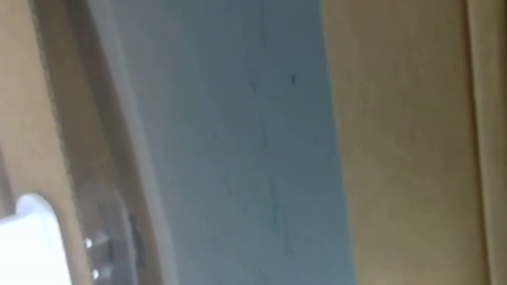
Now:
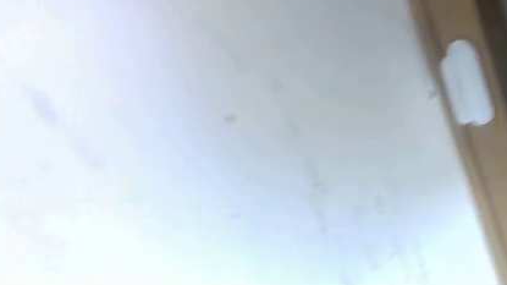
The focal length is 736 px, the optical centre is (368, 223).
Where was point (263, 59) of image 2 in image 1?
out of view
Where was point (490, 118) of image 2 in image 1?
out of view
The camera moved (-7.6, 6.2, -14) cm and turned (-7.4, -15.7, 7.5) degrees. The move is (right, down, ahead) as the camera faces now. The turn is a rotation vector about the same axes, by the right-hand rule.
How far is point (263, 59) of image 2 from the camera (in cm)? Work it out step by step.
Same point in image 1: out of view, so can't triangulate
Depth ≈ 28.5 cm
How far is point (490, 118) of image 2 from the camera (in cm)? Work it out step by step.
Same point in image 1: out of view, so can't triangulate
Depth ≈ 35.1 cm
